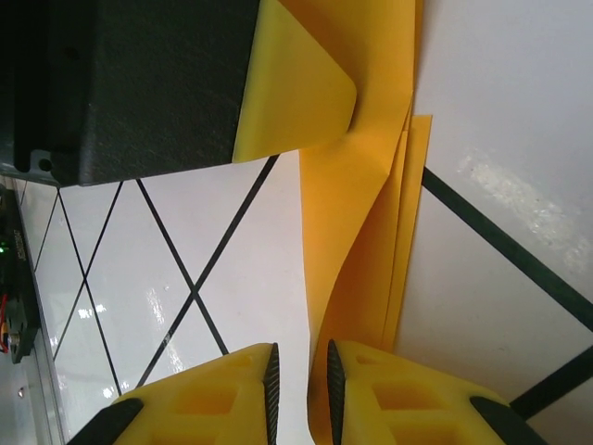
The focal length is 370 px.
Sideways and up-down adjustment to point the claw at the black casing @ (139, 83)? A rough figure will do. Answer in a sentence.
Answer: The sideways and vertical offset from the gripper's axis to the black casing @ (139, 83) is 4 centimeters to the left and 7 centimeters up.
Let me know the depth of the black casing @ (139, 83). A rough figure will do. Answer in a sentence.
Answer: The black casing @ (139, 83) sits 8 centimeters from the camera.
